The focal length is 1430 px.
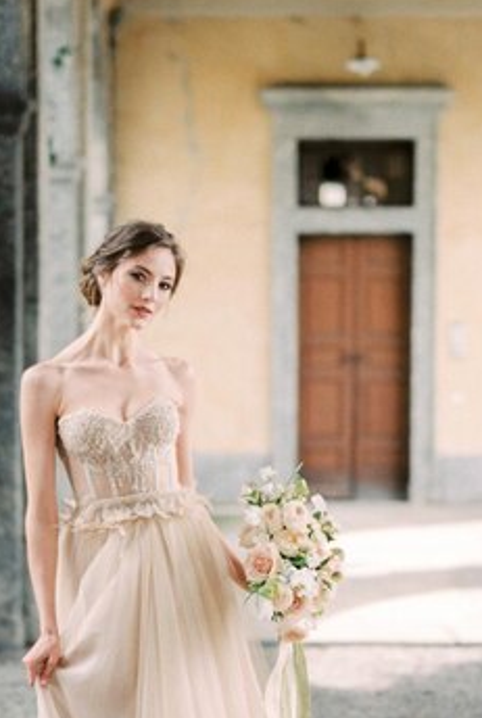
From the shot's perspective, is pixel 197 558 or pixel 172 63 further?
pixel 172 63

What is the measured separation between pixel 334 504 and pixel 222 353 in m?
1.73

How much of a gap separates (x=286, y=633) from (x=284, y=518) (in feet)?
0.81

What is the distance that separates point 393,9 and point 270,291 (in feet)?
9.01

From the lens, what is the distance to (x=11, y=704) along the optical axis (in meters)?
5.78

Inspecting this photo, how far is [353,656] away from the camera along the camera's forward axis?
673cm

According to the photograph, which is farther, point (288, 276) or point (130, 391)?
point (288, 276)

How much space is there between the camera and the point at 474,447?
13.0 meters

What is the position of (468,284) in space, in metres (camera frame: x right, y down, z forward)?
(2.05, -0.67, 13.04)

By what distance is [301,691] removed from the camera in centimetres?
318

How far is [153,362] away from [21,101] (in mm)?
3698

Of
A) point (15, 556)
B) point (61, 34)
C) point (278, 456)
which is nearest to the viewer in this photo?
point (15, 556)

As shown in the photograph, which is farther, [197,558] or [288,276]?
[288,276]

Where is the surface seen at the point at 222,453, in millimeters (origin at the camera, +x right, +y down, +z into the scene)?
(-170, 860, 12888)

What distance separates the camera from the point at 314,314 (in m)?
13.2

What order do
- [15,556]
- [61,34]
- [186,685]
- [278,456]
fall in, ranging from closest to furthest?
[186,685] < [15,556] < [61,34] < [278,456]

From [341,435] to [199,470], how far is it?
145 centimetres

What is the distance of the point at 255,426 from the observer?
12889 millimetres

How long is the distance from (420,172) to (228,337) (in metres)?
2.27

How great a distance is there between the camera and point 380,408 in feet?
43.4

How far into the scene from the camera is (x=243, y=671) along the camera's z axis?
307 cm

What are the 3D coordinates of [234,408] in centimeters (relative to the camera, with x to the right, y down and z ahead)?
(-6, 44, 1286)

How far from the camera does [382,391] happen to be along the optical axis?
13.2 metres
